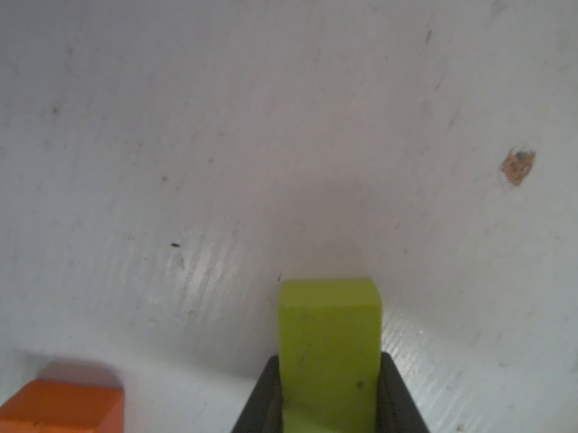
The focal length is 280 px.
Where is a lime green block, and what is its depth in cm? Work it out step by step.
Location: (329, 312)
Edges: (279, 358), (379, 358)
Span in the image = 379 − 279 = 100 px
Actual span ≈ 2.8 cm
Depth = focal length × actual span / span in the image = 280 × 2.8 / 100 = 7.8 cm
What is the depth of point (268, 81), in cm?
7.8
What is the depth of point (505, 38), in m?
0.077
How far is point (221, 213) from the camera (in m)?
0.085
